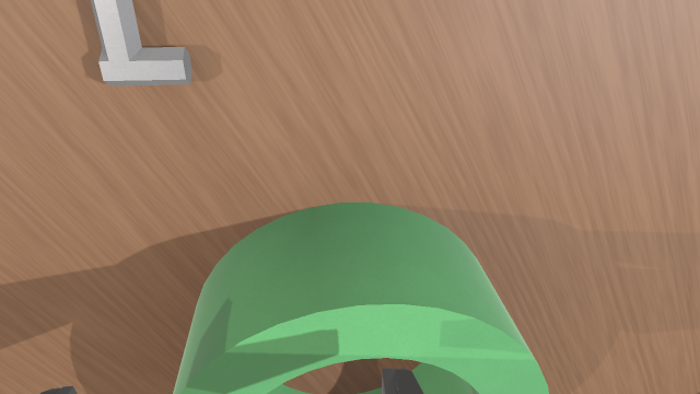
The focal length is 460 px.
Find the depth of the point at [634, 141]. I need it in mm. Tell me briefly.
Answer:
148mm, roughly.
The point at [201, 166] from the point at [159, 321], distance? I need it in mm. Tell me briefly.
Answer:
Approximately 64mm.
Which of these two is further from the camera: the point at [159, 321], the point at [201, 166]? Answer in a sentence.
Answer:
That would be the point at [159, 321].
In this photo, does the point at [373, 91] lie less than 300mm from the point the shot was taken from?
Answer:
Yes.
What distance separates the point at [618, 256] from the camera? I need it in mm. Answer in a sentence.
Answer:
It's roughly 172mm from the lens.
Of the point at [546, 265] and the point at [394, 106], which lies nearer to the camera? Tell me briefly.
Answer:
The point at [394, 106].
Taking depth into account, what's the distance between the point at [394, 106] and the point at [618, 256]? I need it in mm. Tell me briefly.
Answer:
Straight line: 107mm.
